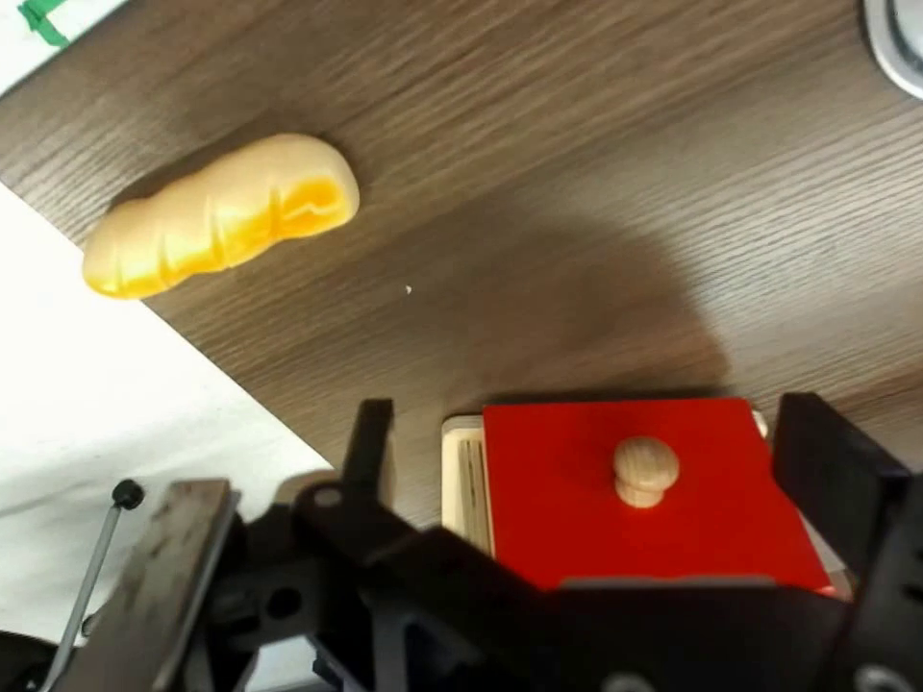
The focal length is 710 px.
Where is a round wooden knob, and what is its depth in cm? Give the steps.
Position in the image: (645, 459)
Endpoints: (646, 437), (646, 506)
Size in the image = 506 - 437 = 69 px
Actual size ~ 2.7 cm
Distance from the camera = focal length * actual size / size in the image = 710 * 2.7 / 69 = 27.8 cm
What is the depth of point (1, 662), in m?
1.634
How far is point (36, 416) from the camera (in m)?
1.415
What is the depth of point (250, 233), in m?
0.238
